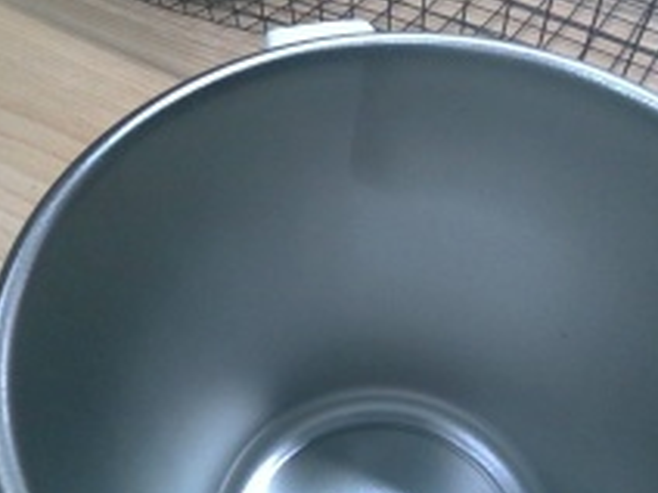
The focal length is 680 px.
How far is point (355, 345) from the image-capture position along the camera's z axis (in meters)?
0.117

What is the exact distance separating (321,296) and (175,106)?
0.040 meters

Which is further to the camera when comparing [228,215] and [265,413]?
[265,413]

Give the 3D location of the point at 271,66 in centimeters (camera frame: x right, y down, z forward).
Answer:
(-0.7, -2.3, 8.7)

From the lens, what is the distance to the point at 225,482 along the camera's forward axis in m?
0.109

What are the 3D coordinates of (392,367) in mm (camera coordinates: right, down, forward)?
(11, 22, 120)

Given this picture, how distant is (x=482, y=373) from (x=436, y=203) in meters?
0.033

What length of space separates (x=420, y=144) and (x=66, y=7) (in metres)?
0.255

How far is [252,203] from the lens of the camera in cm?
9.5

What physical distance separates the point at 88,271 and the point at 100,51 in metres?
0.222

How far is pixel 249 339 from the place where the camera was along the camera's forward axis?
0.105 metres

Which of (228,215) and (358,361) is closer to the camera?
(228,215)

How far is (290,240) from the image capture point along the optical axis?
101 millimetres

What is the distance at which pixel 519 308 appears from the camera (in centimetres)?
10.2

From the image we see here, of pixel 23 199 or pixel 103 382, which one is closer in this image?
pixel 103 382

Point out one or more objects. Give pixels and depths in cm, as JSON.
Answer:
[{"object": "white-walled mug", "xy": [439, 342], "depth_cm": 11.4}]

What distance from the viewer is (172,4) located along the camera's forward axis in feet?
0.968

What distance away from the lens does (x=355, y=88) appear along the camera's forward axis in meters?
0.091
